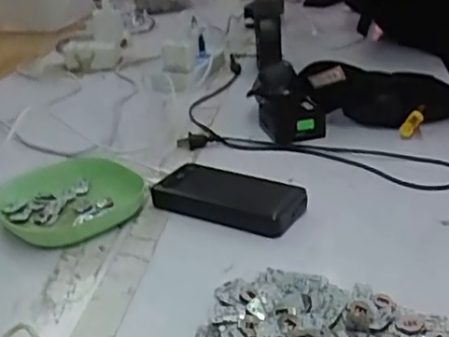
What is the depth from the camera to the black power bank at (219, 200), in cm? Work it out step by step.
Edges: (156, 183), (302, 214)
True span across the line of sight ≈ 15.8 cm
Span in the image = sqrt((302 - 156)^2 + (214 - 183)^2) = 149 px
Focal length ≈ 600 px
Depth = focal length * true span / span in the image = 600 * 15.8 / 149 = 63.6 cm
